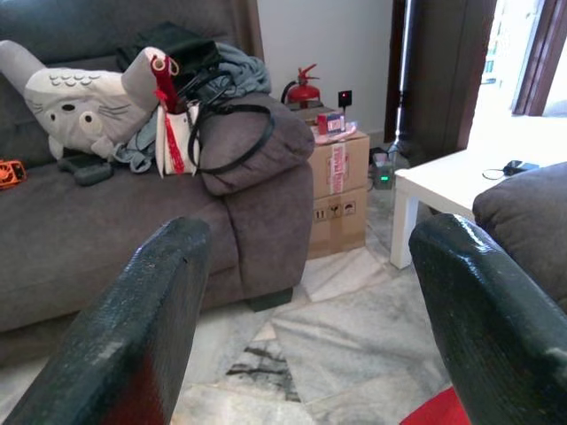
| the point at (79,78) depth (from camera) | 936 mm |
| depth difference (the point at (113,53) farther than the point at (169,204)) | 297 mm |
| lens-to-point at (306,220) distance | 934 mm |
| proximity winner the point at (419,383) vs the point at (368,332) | The point at (419,383) |
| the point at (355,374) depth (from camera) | 879 mm |
